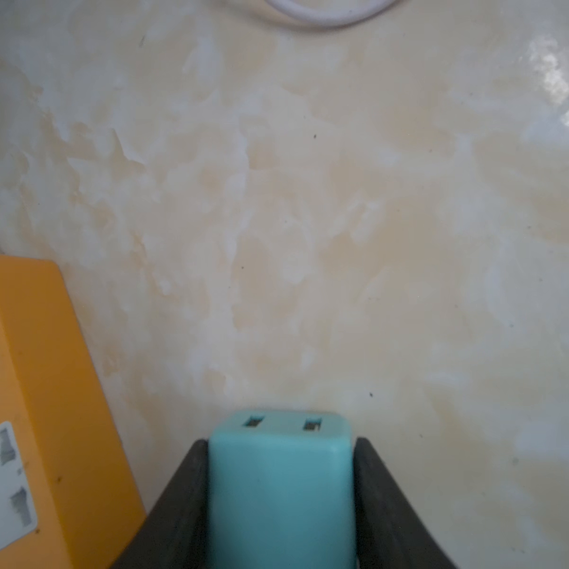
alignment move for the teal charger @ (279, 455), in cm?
left 0.1 cm, up 1.4 cm

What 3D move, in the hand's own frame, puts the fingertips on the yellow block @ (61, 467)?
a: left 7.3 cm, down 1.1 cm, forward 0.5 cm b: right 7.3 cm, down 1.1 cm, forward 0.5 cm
a

